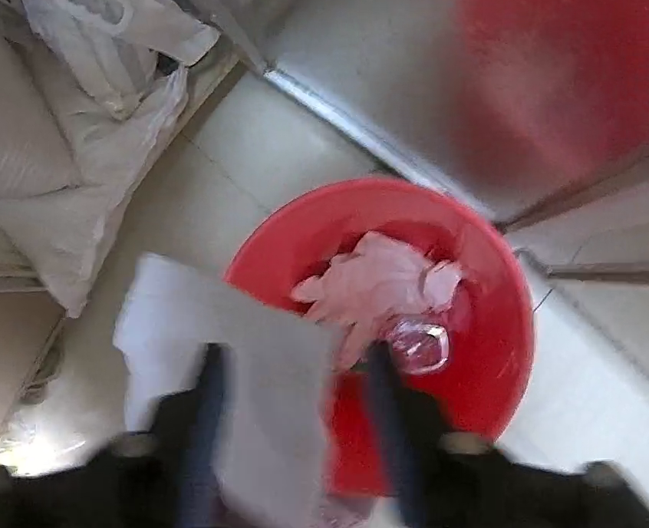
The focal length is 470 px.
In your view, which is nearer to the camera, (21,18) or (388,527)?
(21,18)

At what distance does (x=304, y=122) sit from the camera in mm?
558

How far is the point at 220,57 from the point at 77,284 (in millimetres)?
303

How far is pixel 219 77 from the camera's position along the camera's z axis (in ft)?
1.52

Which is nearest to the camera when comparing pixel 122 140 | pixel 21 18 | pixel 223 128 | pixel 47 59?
pixel 21 18

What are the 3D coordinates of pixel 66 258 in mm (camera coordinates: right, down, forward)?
(-300, -3, 488)

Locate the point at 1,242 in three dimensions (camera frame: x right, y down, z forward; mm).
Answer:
(-367, -20, 444)

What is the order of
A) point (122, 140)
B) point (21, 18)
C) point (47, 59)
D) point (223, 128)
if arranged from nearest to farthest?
point (21, 18) → point (47, 59) → point (122, 140) → point (223, 128)

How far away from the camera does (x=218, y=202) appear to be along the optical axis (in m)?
0.59

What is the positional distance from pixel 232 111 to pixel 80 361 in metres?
0.44

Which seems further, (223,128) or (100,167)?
(223,128)

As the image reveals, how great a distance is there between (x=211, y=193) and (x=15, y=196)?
0.26 m

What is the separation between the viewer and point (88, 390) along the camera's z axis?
2.104 ft

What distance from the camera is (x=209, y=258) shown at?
59.8 cm

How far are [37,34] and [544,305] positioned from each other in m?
0.61

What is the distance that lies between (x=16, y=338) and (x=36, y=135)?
279mm

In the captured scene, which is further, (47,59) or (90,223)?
(90,223)

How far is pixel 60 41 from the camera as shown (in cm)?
34.0

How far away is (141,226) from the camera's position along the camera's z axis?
610 mm

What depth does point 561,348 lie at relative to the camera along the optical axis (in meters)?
0.52

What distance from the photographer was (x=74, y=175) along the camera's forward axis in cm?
46.0

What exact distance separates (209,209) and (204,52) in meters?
0.22

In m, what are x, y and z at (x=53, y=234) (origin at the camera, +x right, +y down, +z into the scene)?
(-0.309, -0.030, 0.471)
